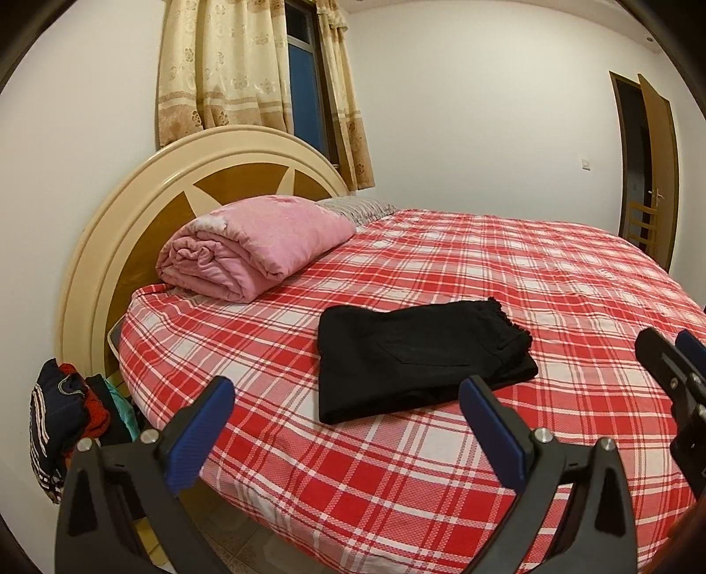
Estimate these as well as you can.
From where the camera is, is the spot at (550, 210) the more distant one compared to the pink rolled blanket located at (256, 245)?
yes
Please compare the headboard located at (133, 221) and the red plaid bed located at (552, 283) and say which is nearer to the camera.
the red plaid bed
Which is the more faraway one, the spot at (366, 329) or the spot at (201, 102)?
the spot at (201, 102)
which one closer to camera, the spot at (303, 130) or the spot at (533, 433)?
Pretty sure it's the spot at (533, 433).
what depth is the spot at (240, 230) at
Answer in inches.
Roughly 21.8 in from the viewpoint.
